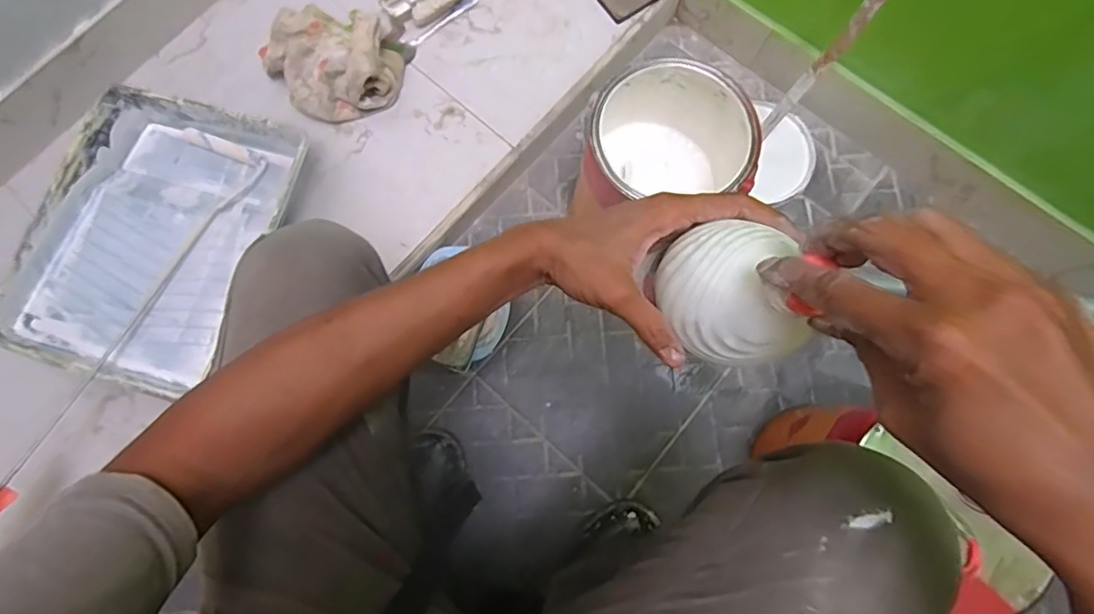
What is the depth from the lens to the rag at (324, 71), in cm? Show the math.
Edges: (261, 64), (406, 64)
Actual span across the line of sight ≈ 19.2 cm
Span in the image = 406 − 261 = 145 px
Focal length ≈ 560 px
Distance from the camera = focal length × actual span ÷ span in the image = 560 × 19.2 ÷ 145 = 74.2 cm
